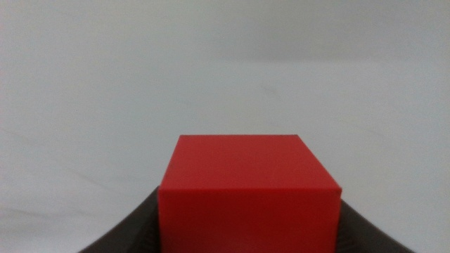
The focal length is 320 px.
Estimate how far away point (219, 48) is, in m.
0.216
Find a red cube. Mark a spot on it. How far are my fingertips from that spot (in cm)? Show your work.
Where the fingertips would meet: at (242, 210), depth: about 11.9 cm
Red cube: at (247, 190), depth: about 9.7 cm
Forward = object depth - fingertip depth = 9.7 - 11.9 = -2.2 cm
Right of the fingertips: about 0.0 cm
Down from the fingertips: about -1.2 cm
Total distance = sqrt(forward^2 + right^2 + down^2) = sqrt((-2.2)^2 + 0.0^2 + (-1.2)^2) = 2.5 cm
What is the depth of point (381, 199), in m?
0.237
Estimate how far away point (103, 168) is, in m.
0.234
